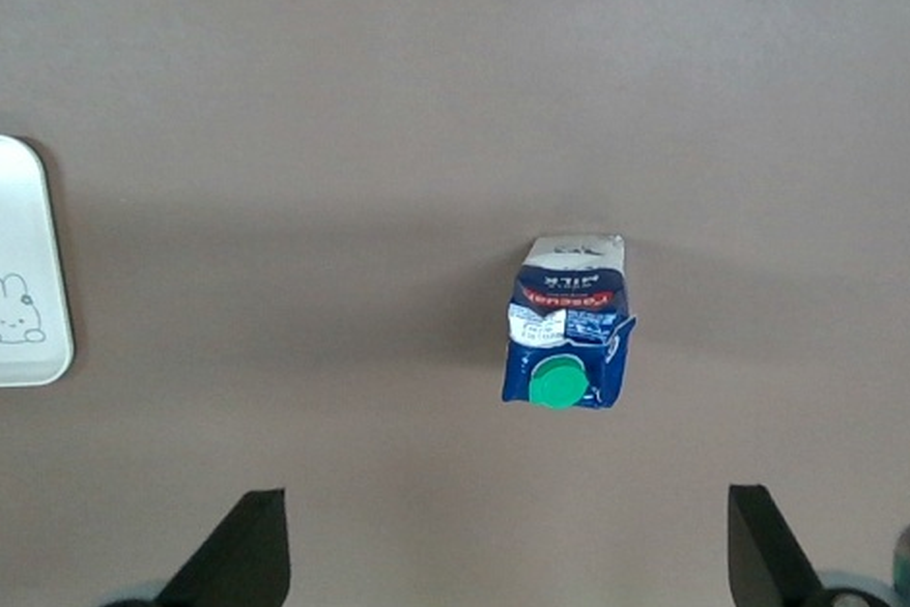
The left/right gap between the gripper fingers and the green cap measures 1.4 cm right.
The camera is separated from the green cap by 43.0 cm.
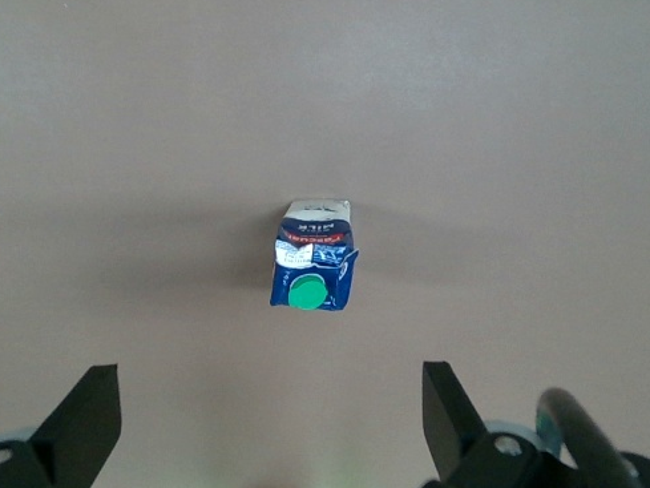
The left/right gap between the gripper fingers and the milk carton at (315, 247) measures 2.3 cm right.
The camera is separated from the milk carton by 44.9 cm.
